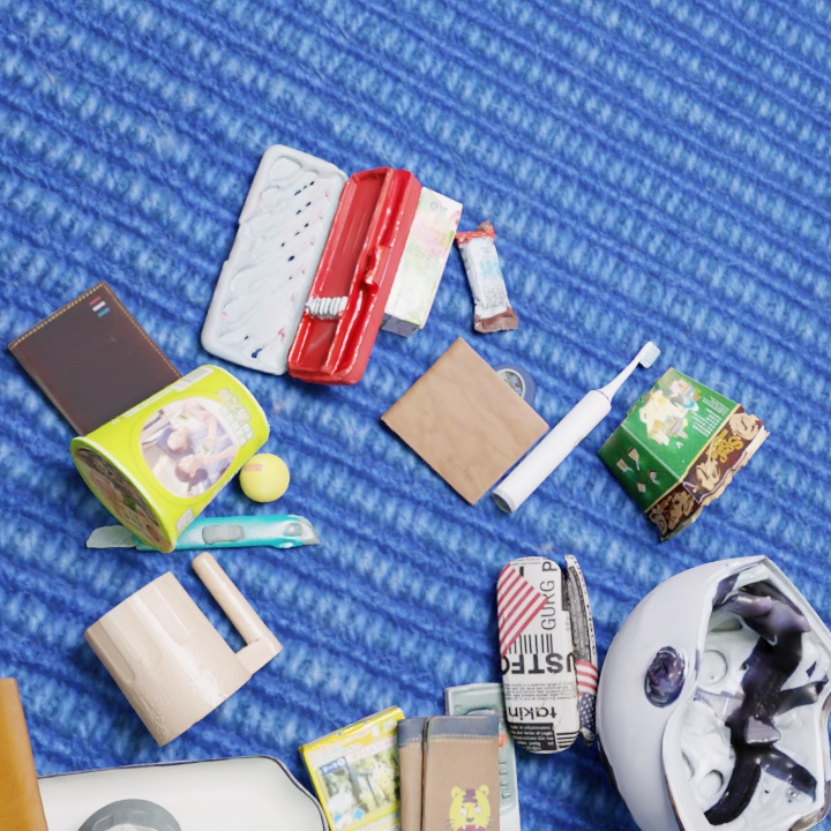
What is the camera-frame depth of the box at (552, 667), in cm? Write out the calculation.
Edge pixels: (541, 557), (555, 753)
Physical size across the view ≈ 16.9 cm
Size in pixels = √((555 - 541)² + (753 - 557)²) = 196 px
Focal length ≈ 1060 px
Depth = focal length × physical size / size in pixels = 1060 × 16.9 / 196 = 91.4 cm
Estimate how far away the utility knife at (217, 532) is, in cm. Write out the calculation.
Edge pixels: (89, 535), (314, 529)
Physical size across the view ≈ 18.4 cm
Size in pixels = √((314 - 89)² + (535 - 529)²) = 225 px
Depth = focal length × physical size / size in pixels = 1060 × 18.4 / 225 = 86.7 cm
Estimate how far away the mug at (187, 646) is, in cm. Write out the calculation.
Edge pixels: (120, 689), (244, 597)
Physical size across the view ≈ 12.0 cm
Size in pixels = √((244 - 120)² + (689 - 597)²) = 154 px
Depth = focal length × physical size / size in pixels = 1060 × 12.0 / 154 = 82.6 cm
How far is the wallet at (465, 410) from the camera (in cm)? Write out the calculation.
Edge pixels: (419, 376), (512, 467)
Physical size across the view ≈ 11.3 cm
Size in pixels = √((512 - 419)² + (467 - 376)²) = 130 px
Depth = focal length × physical size / size in pixels = 1060 × 11.3 / 130 = 92.1 cm
